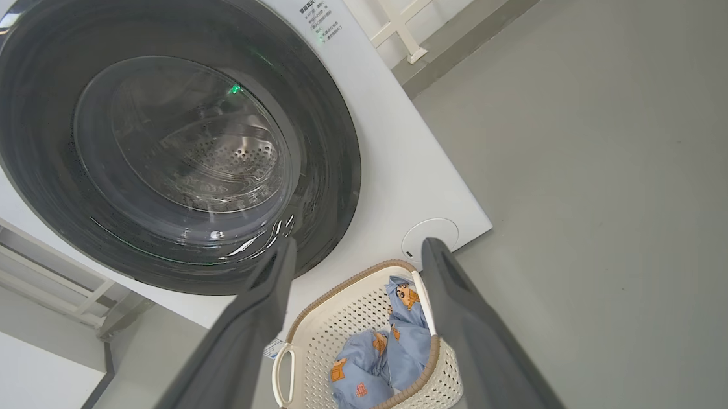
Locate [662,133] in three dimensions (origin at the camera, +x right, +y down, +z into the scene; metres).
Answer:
(0.484, -0.116, 0.527)

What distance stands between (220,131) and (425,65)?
0.87 metres

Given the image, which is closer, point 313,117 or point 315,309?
point 313,117

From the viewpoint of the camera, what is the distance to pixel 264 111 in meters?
0.41

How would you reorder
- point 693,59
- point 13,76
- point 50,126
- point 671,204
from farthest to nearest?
1. point 693,59
2. point 671,204
3. point 50,126
4. point 13,76

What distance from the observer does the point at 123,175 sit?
0.45 meters

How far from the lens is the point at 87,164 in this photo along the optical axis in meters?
0.41

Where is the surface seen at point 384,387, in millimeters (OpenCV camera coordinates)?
(31, 287, 514)

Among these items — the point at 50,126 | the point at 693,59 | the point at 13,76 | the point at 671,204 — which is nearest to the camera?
the point at 13,76

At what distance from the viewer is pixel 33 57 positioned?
0.978 ft

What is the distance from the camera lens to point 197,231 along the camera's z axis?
0.52 meters

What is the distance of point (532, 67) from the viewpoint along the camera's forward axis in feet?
2.80

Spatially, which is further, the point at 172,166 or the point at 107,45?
the point at 172,166

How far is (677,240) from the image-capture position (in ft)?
1.40

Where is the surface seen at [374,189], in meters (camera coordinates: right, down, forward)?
(0.015, -0.023, 0.500)

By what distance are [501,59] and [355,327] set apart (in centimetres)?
87.5

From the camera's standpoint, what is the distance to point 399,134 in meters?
0.45

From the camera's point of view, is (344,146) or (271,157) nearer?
(344,146)

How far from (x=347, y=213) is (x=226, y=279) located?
0.24 meters

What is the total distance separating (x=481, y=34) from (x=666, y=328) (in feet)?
3.34

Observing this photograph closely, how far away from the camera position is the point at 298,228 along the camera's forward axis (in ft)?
1.57

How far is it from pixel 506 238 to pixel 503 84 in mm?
509

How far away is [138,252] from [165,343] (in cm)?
87.1
